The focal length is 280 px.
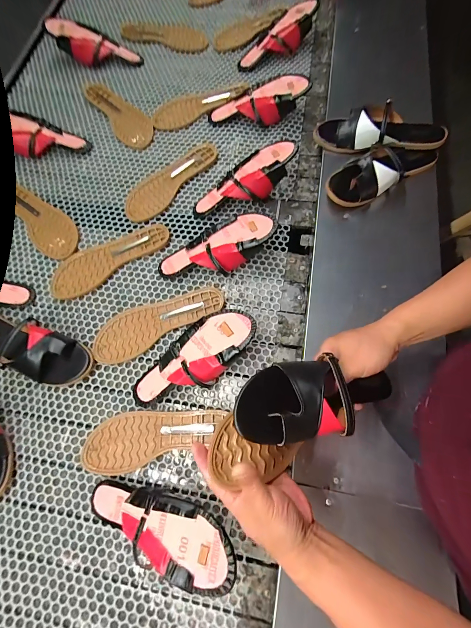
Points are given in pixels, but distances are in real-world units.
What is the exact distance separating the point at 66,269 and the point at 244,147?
0.50 metres

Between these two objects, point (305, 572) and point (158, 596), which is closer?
point (305, 572)

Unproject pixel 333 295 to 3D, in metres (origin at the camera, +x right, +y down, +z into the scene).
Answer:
(0.189, -0.035, 0.533)

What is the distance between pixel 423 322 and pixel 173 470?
1.422ft

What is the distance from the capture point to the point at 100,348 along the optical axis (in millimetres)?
527

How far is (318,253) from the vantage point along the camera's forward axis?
22.52 inches

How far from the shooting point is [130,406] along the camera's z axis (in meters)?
0.50

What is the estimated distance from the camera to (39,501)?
1.482 feet

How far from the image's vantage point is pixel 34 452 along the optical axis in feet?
1.55

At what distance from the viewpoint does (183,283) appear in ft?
1.85

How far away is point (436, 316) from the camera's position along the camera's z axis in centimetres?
33.4

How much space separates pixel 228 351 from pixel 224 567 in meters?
0.28

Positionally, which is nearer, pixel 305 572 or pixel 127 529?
pixel 305 572

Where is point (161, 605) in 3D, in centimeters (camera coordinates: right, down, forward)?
(-10.7, 42.4, 40.2)

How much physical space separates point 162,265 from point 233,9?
35.30 inches

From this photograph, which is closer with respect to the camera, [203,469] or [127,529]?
[203,469]

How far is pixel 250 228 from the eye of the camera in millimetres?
527

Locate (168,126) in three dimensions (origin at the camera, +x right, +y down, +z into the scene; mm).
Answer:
(-174, -484, 712)

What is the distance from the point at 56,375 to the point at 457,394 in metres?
0.59

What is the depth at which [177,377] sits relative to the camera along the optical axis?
467mm

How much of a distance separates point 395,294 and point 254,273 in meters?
0.27
